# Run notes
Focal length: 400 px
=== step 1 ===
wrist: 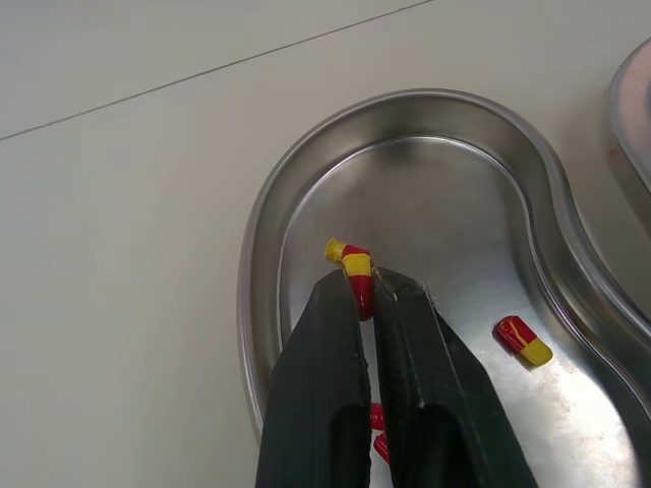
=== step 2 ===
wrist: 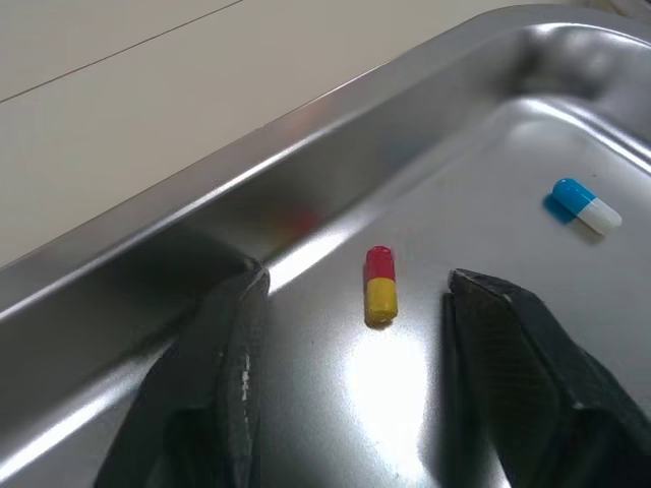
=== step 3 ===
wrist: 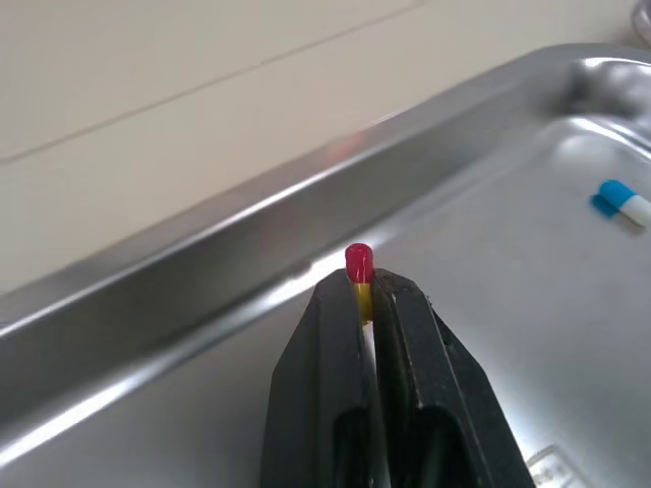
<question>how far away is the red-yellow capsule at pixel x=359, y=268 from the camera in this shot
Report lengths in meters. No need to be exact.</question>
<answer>The red-yellow capsule at pixel x=359, y=268 sits about 0.10 m away.</answer>
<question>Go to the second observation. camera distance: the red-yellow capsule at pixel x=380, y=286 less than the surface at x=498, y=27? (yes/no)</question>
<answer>yes</answer>
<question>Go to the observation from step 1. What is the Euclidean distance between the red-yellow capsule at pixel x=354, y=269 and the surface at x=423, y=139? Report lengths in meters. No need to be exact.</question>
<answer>Just about 0.09 m.</answer>
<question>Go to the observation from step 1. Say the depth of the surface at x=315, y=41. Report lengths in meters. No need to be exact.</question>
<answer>About 0.23 m.</answer>
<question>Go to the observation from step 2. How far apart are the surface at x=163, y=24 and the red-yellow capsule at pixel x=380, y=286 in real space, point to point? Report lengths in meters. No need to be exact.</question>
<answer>That's roughly 0.15 m.</answer>
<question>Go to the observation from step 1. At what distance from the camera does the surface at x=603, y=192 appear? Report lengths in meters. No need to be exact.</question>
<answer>I'd say 0.15 m.</answer>
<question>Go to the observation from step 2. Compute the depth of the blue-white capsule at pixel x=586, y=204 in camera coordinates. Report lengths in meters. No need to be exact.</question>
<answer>0.12 m from the camera.</answer>
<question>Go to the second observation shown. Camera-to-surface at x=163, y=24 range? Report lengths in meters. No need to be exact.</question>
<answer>Close to 0.17 m.</answer>
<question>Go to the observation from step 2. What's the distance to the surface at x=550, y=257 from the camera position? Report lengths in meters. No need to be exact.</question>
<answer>0.12 m, roughly.</answer>
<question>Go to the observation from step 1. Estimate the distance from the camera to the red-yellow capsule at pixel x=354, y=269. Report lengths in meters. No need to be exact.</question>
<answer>About 0.10 m.</answer>
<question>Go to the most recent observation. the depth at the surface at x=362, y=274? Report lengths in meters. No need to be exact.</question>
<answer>I'd say 0.10 m.</answer>
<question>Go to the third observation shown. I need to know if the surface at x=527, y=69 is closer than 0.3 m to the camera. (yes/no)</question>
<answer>yes</answer>
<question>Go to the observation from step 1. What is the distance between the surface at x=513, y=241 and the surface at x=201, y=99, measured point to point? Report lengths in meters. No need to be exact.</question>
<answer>Close to 0.19 m.</answer>
